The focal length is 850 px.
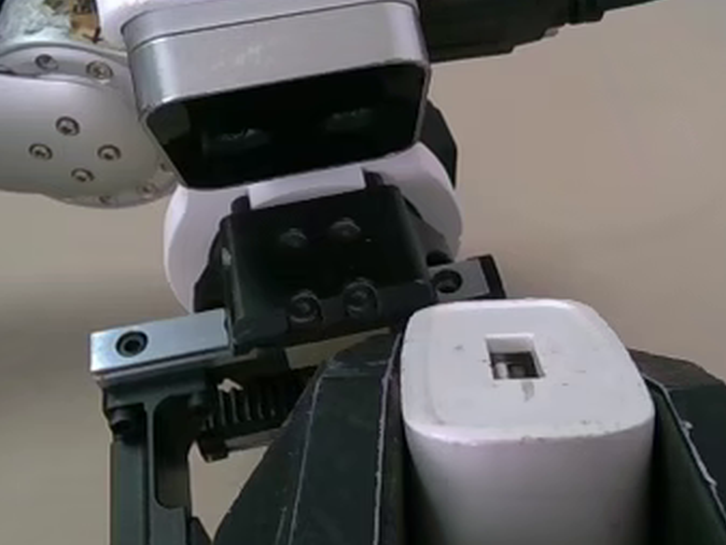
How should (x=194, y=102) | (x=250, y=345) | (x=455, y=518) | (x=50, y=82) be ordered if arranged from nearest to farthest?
(x=455, y=518)
(x=194, y=102)
(x=250, y=345)
(x=50, y=82)

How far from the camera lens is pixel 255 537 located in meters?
0.06

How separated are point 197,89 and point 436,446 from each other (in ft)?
0.22

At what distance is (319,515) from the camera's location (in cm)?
6.3

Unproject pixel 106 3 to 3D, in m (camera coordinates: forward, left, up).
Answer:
(0.118, 0.034, 0.036)

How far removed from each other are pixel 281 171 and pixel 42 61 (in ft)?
0.33

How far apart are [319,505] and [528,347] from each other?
0.03 m

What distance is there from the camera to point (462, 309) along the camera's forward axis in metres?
0.09

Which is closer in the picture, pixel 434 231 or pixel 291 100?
pixel 291 100

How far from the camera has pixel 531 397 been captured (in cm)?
7.2

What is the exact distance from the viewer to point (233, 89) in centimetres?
11.7

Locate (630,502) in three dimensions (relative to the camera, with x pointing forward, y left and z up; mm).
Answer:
(69, -22, -19)

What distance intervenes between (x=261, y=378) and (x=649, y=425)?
0.10 meters

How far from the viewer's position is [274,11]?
11.7 centimetres

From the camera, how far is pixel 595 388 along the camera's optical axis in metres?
0.07

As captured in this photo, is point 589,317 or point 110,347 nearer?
point 589,317

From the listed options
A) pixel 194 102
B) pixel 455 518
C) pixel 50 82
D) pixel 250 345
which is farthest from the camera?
pixel 50 82

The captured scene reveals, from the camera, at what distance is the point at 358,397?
0.08 meters

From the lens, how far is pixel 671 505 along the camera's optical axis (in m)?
0.07

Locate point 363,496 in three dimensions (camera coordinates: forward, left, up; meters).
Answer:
(0.065, 0.000, -0.017)

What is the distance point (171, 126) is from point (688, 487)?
88 mm

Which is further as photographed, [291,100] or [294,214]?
[294,214]
